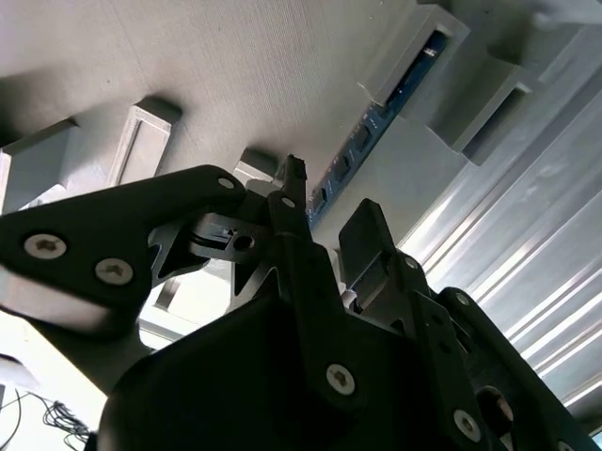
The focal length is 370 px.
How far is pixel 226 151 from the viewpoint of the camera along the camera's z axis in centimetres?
16.8

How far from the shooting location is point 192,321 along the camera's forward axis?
23.4cm

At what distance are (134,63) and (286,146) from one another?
7.0 cm

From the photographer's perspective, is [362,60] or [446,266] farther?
[446,266]

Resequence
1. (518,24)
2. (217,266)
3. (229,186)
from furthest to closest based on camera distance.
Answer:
1. (217,266)
2. (518,24)
3. (229,186)

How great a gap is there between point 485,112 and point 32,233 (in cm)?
14.0

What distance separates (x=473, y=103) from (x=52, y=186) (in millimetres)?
186

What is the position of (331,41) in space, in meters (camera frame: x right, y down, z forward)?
(0.012, -0.070, 0.143)

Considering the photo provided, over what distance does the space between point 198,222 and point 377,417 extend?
0.216 feet

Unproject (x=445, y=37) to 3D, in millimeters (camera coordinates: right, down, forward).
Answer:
(48, -61, 121)

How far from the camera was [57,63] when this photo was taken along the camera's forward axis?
150 mm

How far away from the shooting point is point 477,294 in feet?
0.70

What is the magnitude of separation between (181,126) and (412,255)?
0.13m

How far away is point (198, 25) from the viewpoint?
141 millimetres

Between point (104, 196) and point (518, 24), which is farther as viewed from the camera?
point (518, 24)

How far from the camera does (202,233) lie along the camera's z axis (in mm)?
106

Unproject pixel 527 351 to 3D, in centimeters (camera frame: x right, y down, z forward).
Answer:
(14.7, 8.4, 23.8)

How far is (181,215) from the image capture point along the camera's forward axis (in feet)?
0.31

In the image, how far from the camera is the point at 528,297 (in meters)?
0.21

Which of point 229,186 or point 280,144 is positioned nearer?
point 229,186

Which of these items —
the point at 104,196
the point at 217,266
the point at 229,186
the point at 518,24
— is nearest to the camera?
the point at 104,196

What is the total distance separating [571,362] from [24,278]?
29.8cm

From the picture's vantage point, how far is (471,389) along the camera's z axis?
79mm
